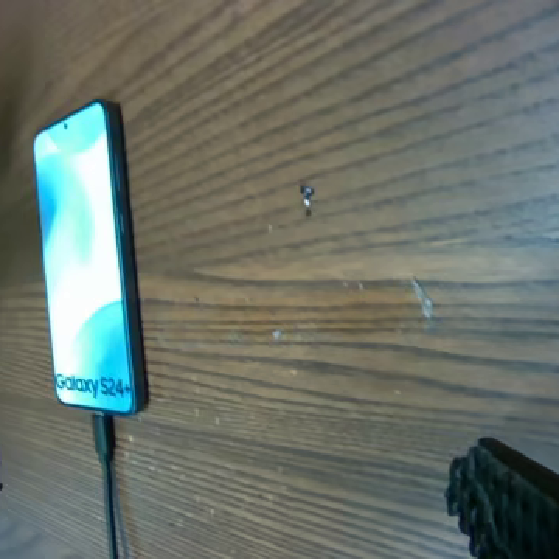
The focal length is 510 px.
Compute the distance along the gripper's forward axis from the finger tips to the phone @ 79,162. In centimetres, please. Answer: 19.2 centimetres
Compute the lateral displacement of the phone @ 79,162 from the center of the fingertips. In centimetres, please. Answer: left 8.5 centimetres
